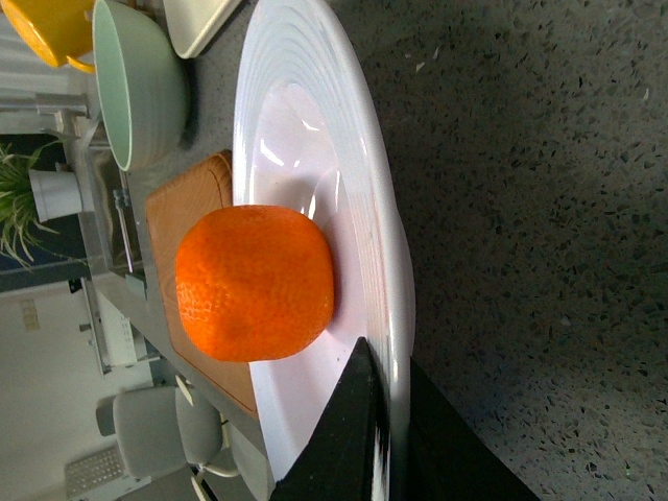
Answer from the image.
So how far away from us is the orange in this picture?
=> 14.9 cm
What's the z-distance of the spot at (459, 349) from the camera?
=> 16.1 cm
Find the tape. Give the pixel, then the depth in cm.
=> I can't see the tape here.
